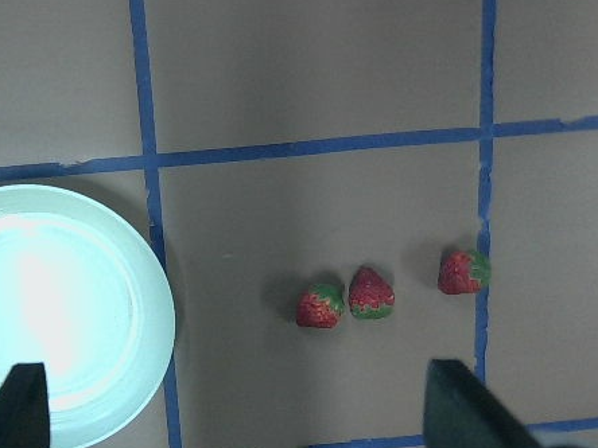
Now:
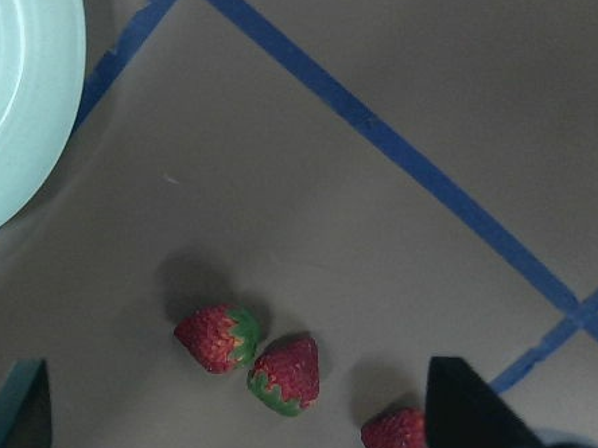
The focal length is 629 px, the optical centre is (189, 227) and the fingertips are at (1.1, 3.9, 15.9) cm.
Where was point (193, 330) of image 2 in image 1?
[303, 315]
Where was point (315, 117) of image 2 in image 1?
[265, 168]
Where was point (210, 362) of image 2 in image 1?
[325, 322]
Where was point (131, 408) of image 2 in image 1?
[314, 382]
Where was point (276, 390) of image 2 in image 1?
[368, 307]
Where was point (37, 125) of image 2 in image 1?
[148, 286]
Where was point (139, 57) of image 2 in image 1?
[165, 217]
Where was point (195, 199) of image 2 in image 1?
[248, 254]
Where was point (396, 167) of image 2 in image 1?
[323, 154]
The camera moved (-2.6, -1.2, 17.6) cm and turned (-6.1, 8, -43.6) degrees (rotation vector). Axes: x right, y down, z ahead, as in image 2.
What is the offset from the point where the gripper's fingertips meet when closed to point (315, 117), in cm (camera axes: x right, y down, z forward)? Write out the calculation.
Match in image 1: (265, 168)
Lens distortion: small
Corrected for the turn = (265, 168) rotated by (6.1, -8, 43.6) degrees = (229, 144)
Parallax in x = 229 - 315 = -86 px
Pixels from centre = 229 - 189 = 40 px
Depth = (focal length × move right - pixels from centre × move ahead) / parallax = (629 × (-2.6) - 40 × 17.6) / (-86) = (-1635.4 - 704) / (-86) = -2339.4 / (-86) = 27.2 cm
Right of the camera = (x - centre x) × depth / focal length = (315 - 189) × 27.2 / 629 = 5.4 cm
Down from the camera = (y - centre y) × depth / focal length = (117 - 227) × 27.2 / 629 = -4.8 cm
From the fingertips = (right, down, depth) - fingertips = (5.4, -4.8, 27.2) - (1.1, 3.9, 15.9) = (4.3, -8.7, 11.3) cm
Would the fingertips close on that exact spot? no
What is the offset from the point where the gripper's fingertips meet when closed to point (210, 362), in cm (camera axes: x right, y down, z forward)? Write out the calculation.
Match in image 1: (325, 322)
Lens distortion: small
Corrected for the turn = (325, 322) rotated by (6.1, -8, 43.6) degrees = (166, 294)
Parallax in y = 294 - 362 = -68 px
Pixels from centre = 294 - 227 = 67 px
Depth = (focal length × move down - pixels from centre × move ahead) / parallax = (629 × (-1.2) - 67 × 17.6) / (-68) = (-754.8 - 1179.2) / (-68) = -1934 / (-68) = 28.4 cm
Right of the camera = (x - centre x) × depth / focal length = (210 - 189) × 28.4 / 629 = 0.9 cm
Down from the camera = (y - centre y) × depth / focal length = (362 - 227) × 28.4 / 629 = 6.1 cm
From the fingertips = (right, down, depth) - fingertips = (0.9, 6.1, 28.4) - (1.1, 3.9, 15.9) = (-0.2, 2.2, 12.5) cm
Would the fingertips close on that exact spot? no
